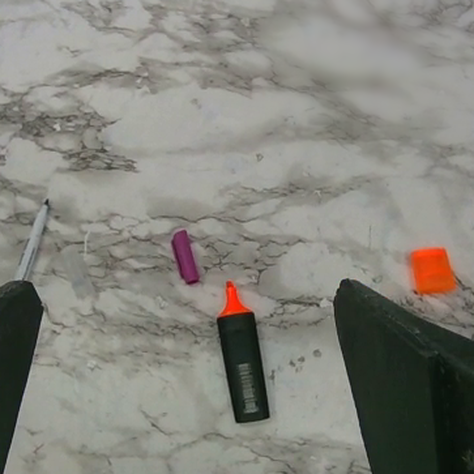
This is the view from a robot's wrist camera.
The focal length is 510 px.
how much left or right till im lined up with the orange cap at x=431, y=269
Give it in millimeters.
171 to the right
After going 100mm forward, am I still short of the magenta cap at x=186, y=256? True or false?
True.
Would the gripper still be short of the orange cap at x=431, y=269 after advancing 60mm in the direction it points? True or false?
True.
